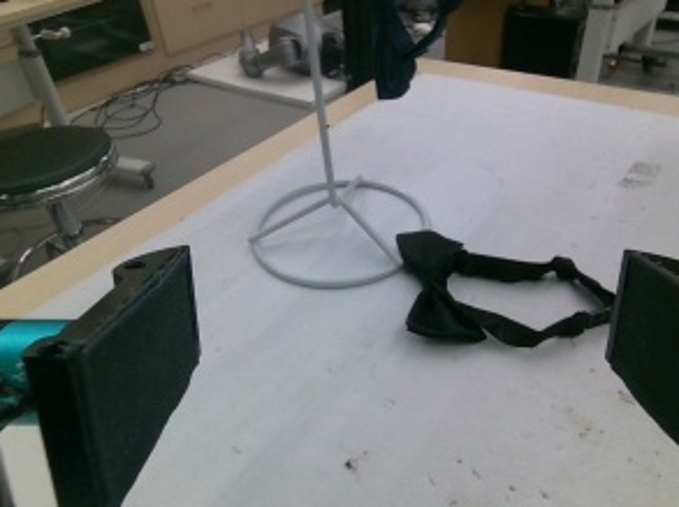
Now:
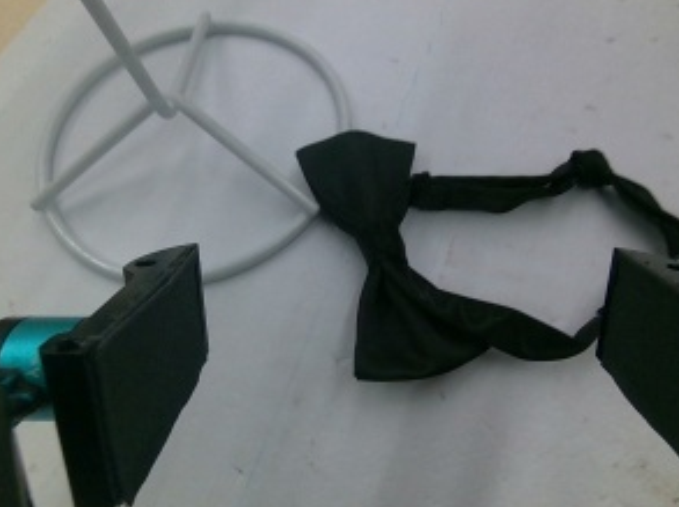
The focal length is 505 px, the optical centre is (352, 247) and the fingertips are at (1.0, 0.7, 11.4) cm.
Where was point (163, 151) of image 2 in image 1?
[322, 231]
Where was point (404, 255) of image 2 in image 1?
[445, 286]
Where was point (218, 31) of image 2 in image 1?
[364, 185]
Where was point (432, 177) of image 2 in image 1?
[468, 253]
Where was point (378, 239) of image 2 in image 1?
[432, 273]
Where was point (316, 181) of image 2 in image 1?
[404, 248]
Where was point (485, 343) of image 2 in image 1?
[484, 331]
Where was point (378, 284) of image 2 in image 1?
[428, 292]
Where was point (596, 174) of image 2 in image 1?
[568, 271]
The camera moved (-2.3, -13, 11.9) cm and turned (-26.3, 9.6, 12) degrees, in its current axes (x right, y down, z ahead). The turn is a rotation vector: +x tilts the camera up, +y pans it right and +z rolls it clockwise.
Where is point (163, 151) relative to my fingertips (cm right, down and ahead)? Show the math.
Match in image 1: (322, 231)
Lens distortion: small
Corrected for the turn = (322, 231) rotated by (26.3, -9.6, -12) degrees = (194, -7)
Shift in y = -7 − 151 = -158 px
Pixels from centre = -7 − 247 = -254 px
Depth = (focal length × move down − pixels from centre × move ahead) / shift = (505 × (-13) − (-254) × 11.9) / (-158) = (-6565 − (-3022.6)) / (-158) = -3542.4 / (-158) = 22.4 cm
Right of the camera = (x − centre x) × depth / focal length = (163 − 352) × 22.4 / 505 = -8.4 cm
Down from the camera = (y − centre y) × depth / focal length = (151 − 247) × 22.4 / 505 = -4.3 cm
From the fingertips = (right, down, depth) − fingertips = (-8.4, -4.3, 22.4) − (1.0, 0.7, 11.4) = (-9.4, -5.0, 11.0) cm
Would the fingertips close on that exact spot? no
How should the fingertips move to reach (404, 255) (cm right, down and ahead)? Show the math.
Match in image 1: (445, 286)
Lens distortion: small
Corrected for the turn = (445, 286) rotated by (26.3, -9.6, -12) degrees = (343, 34)
Shift in y = 34 − 255 = -221 px
Pixels from centre = 34 − 247 = -213 px
Depth = (focal length × move down − pixels from centre × move ahead) / shift = (505 × (-13) − (-213) × 11.9) / (-221) = (-6565 − (-2534.7)) / (-221) = -4030.3 / (-221) = 18.2 cm
Right of the camera = (x − centre x) × depth / focal length = (404 − 352) × 18.2 / 505 = 1.9 cm
Down from the camera = (y − centre y) × depth / focal length = (255 − 247) × 18.2 / 505 = 0.3 cm
From the fingertips = (right, down, depth) − fingertips = (1.9, 0.3, 18.2) − (1.0, 0.7, 11.4) = (0.9, -0.4, 6.8) cm
Would the fingertips close on that exact spot? no
